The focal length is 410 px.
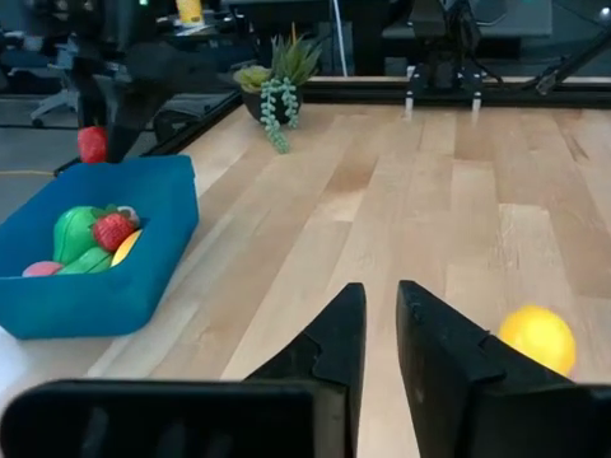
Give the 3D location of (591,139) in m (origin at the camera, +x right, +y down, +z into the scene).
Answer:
(0.374, -0.117, 0.509)

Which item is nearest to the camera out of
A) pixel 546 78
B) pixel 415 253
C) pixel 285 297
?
pixel 285 297

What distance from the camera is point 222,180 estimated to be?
20.34 inches

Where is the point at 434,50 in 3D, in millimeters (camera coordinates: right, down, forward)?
(206, -285, 642)

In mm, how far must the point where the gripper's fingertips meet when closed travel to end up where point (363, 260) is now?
252

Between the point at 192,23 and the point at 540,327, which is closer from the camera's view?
the point at 540,327

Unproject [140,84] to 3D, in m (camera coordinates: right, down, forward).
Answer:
(-0.131, -0.116, 0.340)

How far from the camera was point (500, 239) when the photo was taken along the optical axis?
0.361m

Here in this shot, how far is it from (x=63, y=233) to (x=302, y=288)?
0.705 feet

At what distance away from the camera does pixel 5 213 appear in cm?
228.4

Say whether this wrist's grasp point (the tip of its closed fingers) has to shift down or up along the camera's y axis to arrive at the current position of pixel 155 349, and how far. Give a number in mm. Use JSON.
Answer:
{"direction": "down", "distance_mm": 66}

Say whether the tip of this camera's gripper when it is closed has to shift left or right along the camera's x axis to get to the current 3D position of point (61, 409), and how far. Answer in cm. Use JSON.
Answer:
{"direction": "left", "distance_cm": 3.9}

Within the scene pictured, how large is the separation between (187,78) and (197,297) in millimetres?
174

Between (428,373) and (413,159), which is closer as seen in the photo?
(428,373)

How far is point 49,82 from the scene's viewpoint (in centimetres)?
376.8

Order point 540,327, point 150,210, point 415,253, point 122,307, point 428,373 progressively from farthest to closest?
point 150,210 → point 415,253 → point 122,307 → point 540,327 → point 428,373

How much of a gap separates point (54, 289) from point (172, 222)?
104mm

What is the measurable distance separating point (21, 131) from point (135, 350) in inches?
151.49

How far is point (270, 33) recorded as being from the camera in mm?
1074

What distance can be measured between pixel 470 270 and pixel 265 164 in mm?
307

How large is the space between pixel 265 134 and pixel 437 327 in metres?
0.584

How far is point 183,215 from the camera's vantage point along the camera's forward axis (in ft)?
1.265

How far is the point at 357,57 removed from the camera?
996 millimetres

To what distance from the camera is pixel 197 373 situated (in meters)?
0.279

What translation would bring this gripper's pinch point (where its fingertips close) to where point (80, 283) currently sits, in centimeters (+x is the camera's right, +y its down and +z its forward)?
(-16.6, 1.6, 17.4)

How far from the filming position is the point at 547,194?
414mm

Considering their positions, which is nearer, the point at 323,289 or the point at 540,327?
the point at 540,327
